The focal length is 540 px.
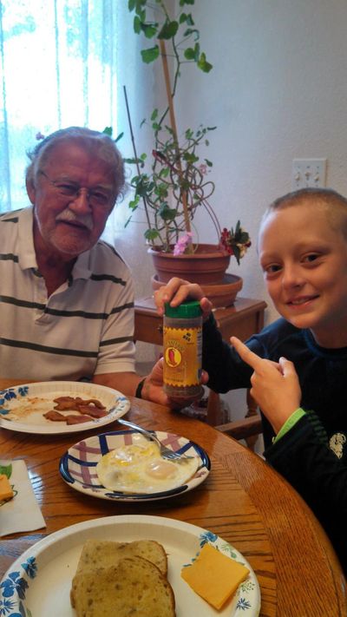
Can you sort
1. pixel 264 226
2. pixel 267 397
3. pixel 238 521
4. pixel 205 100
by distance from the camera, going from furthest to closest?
pixel 205 100, pixel 264 226, pixel 267 397, pixel 238 521

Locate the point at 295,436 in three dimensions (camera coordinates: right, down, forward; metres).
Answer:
(0.19, 0.20, 0.82)

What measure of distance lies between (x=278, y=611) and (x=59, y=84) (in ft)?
6.20

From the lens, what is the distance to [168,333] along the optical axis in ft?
2.99

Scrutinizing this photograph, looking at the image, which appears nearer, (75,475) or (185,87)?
(75,475)

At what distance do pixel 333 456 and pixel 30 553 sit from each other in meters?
0.48

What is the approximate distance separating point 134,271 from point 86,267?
103 cm

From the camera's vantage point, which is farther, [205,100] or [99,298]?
[205,100]

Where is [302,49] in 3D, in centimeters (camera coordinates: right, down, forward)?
(47, -94, 194)

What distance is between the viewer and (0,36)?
69.9 inches

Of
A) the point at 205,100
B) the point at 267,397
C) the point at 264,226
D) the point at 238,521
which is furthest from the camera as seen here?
the point at 205,100

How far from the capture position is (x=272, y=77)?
204cm

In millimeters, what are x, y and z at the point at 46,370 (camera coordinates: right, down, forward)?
(-325, 158, 1372)

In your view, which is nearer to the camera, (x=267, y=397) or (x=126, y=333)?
(x=267, y=397)

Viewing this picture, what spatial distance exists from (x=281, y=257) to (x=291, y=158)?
3.81ft

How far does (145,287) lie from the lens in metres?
2.50

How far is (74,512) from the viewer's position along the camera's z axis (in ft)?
2.31

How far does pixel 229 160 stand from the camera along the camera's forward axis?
2229mm

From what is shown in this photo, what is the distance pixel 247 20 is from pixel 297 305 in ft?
5.08

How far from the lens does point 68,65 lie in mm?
1981

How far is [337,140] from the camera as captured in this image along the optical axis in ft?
6.24

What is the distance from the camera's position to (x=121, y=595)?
0.53 m

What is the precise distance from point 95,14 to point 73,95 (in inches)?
13.1
